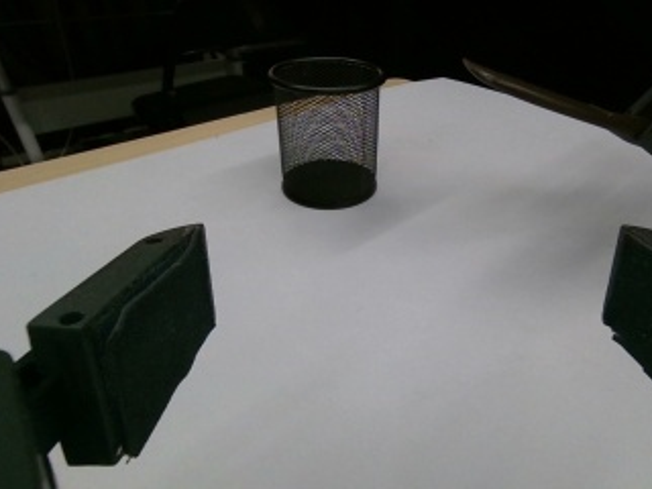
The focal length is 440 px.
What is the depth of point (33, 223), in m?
0.331
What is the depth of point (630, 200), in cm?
39.8
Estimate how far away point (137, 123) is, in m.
1.834
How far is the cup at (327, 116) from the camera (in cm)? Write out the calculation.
True size ≈ 12.6 cm
Endpoints: (327, 58), (327, 208)
Size in pixels = 208 − 58 = 150 px
Depth = focal length × true size ÷ size in pixels = 440 × 12.6 ÷ 150 = 37.0 cm
